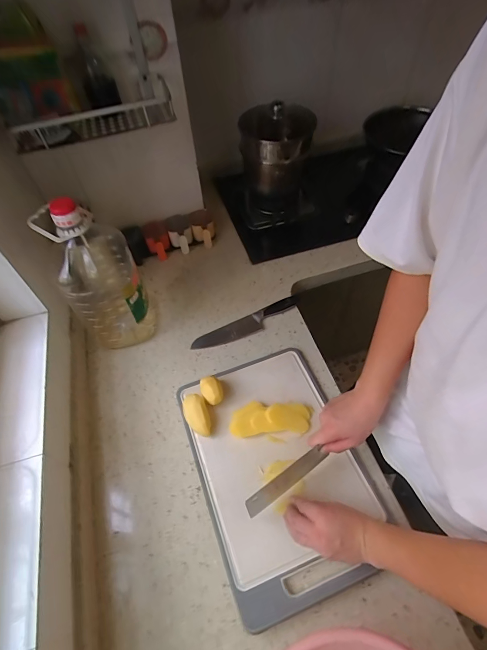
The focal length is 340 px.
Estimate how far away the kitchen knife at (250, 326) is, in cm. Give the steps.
Edges: (192, 350), (296, 303)
True size across the line of sight ≈ 27.4 cm
Size in pixels = √((296 - 192)² + (350 - 303)²) = 114 px
Depth = focal length × true size / size in pixels = 340 × 27.4 / 114 = 81.7 cm
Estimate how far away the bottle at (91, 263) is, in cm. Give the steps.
Edges: (59, 198), (134, 345)
True size across the line of sight ≈ 34.3 cm
Size in pixels = √((134 - 59)² + (345 - 198)²) = 165 px
Depth = focal length × true size / size in pixels = 340 × 34.3 / 165 = 70.7 cm
